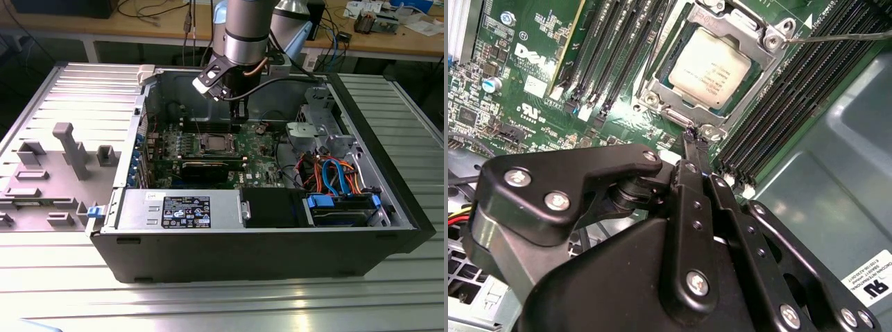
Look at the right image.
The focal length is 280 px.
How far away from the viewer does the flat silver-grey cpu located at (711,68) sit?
17.3 cm
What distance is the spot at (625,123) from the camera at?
20.0 cm
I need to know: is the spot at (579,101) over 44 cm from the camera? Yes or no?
No
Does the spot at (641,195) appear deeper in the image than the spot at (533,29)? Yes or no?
No
